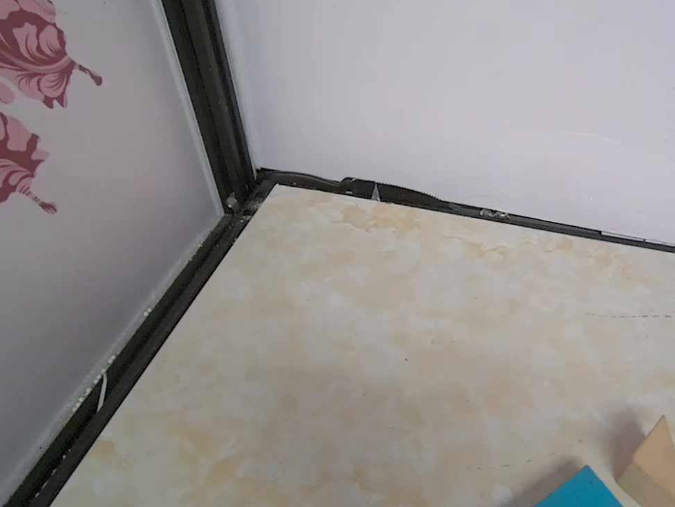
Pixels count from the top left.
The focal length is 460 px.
**How far back from the lens is the spot at x=466, y=100? Measure in centimetres.**
About 40.8 centimeters.

**How far back from the lens is the spot at x=458, y=292? Measure in centimetres.**
About 36.7 centimeters.

**How far back from the lens is the spot at x=118, y=23? Measure in centimetres.**
About 38.7 centimeters.

**How far back from the lens is the spot at x=35, y=234? Measure in centimetres.**
About 33.7 centimeters.

**How far back from the lens is the spot at x=439, y=117? Measure in centimetres.**
About 42.6 centimeters.

**How far back from the lens is the spot at x=486, y=78? Measure in centimetres.**
About 39.1 centimeters.

**Checking: how far is the spot at x=611, y=270 from my camera right now? Measure in centimetres.**
About 37.1 centimeters.

**Please compute the straight-line distance between the spot at x=118, y=23 and the spot at x=611, y=270. Measure in centimetres.**
About 43.1 centimeters.

